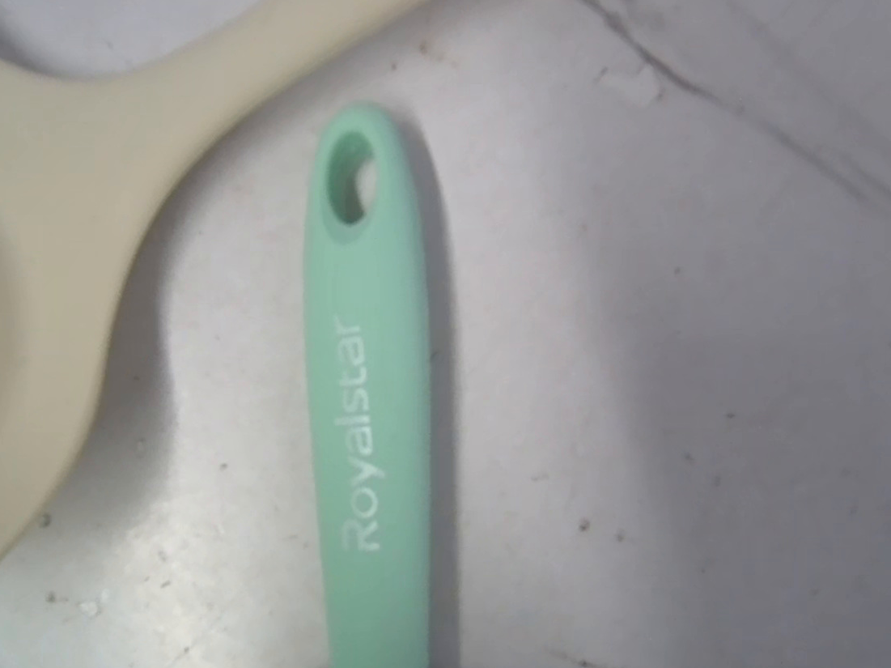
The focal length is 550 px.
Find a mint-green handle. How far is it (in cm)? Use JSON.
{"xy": [366, 286], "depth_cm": 8.3}
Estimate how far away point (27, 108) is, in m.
0.090
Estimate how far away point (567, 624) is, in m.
0.097
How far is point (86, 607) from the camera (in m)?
0.100
